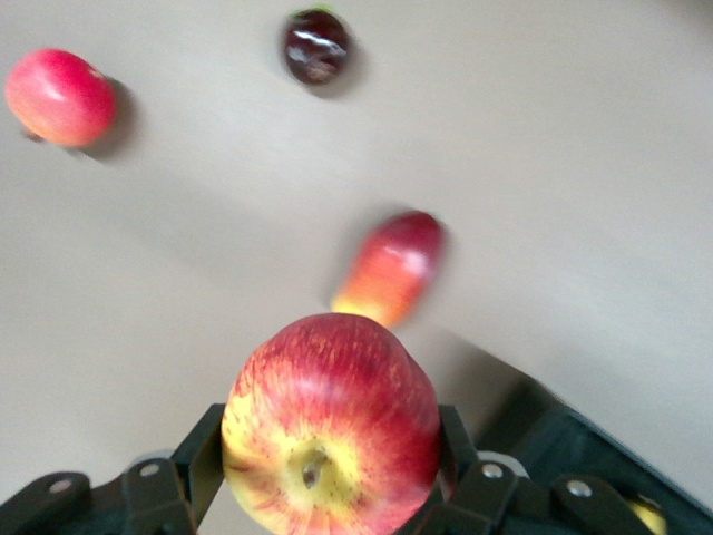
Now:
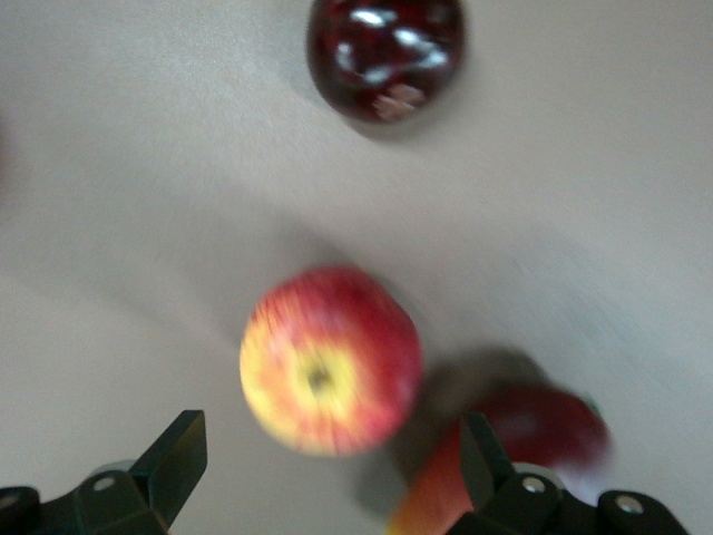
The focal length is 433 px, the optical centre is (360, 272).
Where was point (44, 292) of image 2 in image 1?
[154, 191]
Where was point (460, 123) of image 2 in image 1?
[362, 85]
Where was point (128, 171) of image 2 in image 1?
[198, 124]
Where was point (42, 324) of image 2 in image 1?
[153, 210]
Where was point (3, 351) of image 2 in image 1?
[133, 226]
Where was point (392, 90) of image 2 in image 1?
[315, 65]
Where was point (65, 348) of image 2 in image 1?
[164, 222]
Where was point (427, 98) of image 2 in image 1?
[337, 68]
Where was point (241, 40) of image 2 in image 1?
[252, 55]
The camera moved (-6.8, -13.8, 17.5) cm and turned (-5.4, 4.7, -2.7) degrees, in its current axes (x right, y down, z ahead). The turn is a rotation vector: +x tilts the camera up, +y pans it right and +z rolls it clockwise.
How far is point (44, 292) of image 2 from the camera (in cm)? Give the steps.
Same point in image 1: (154, 191)
Lens distortion: small
Without the rotation = (154, 191) rotated by (5.4, -4.7, 2.7) degrees = (108, 132)
Shift in y = 132 − 292 = -160 px
Pixels from centre = 132 − 272 = -140 px
Depth = (focal length × move down − pixels from centre × move ahead) / shift = (433 × (-13.8) − (-140) × 17.5) / (-160) = (-5975.4 − (-2450)) / (-160) = -3525.4 / (-160) = 22.0 cm
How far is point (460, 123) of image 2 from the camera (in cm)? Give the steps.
Same point in image 1: (362, 85)
Lens distortion: small
Without the rotation = (362, 85) rotated by (5.4, -4.7, 2.7) degrees = (336, 33)
Shift in x = 336 − 460 = -124 px
Pixels from centre = 336 − 360 = -24 px
Depth = (focal length × move right − pixels from centre × move ahead) / shift = (433 × (-6.8) − (-24) × 17.5) / (-124) = (-2944.4 − (-420)) / (-124) = -2524.4 / (-124) = 20.4 cm
